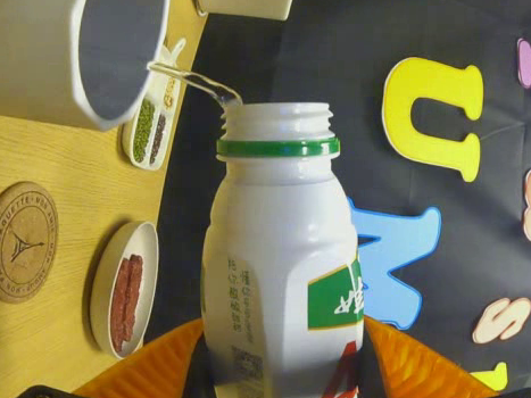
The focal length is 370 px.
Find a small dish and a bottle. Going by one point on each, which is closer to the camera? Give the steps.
Small dish: at (113, 278), depth ≈ 32.2 cm
Bottle: at (279, 253), depth ≈ 9.5 cm
Comparison: 9.5 < 32.2
Closer: bottle
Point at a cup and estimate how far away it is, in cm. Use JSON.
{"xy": [22, 27], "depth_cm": 7.6}
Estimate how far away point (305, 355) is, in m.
0.098
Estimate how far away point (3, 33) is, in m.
0.076
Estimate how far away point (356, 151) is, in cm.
75.7
